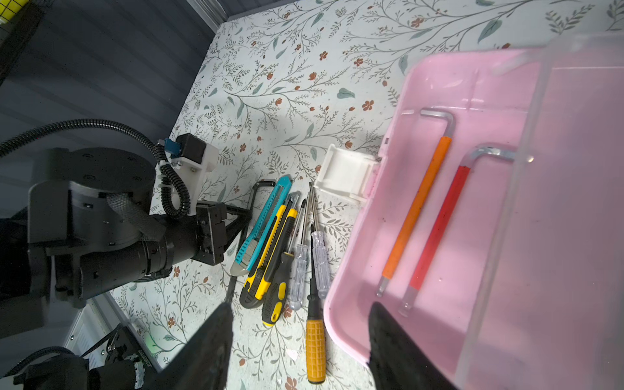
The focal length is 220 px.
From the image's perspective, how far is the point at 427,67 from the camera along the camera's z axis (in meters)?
0.219

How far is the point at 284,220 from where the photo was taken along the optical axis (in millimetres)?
319

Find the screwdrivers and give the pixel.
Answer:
(315, 332)

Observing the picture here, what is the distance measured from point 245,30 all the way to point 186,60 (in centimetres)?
20.6

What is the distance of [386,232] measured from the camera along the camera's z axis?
252 millimetres

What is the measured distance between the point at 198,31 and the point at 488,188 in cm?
77.1

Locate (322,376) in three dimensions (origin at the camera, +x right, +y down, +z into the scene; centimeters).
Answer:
(2.3, 18.3, 22.9)

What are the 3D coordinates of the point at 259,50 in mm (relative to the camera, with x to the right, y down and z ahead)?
(-92, -293, 490)

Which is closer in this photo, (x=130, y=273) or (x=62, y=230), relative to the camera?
(x=62, y=230)

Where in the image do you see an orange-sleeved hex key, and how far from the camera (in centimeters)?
(418, 202), 23.7 centimeters

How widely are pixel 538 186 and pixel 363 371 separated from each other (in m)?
0.236

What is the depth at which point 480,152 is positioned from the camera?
22.7 centimetres

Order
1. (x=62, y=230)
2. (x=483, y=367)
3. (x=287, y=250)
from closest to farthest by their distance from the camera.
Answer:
1. (x=62, y=230)
2. (x=483, y=367)
3. (x=287, y=250)

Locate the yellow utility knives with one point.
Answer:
(270, 249)

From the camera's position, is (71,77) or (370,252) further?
(71,77)

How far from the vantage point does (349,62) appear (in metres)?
0.355

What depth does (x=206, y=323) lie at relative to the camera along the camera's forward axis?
0.079 meters

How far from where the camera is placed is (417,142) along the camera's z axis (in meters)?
0.265

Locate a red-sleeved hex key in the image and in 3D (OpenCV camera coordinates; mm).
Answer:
[439,223], at (142, 32, 224)

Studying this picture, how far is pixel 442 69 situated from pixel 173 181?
0.988 ft

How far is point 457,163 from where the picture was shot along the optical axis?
9.27 inches
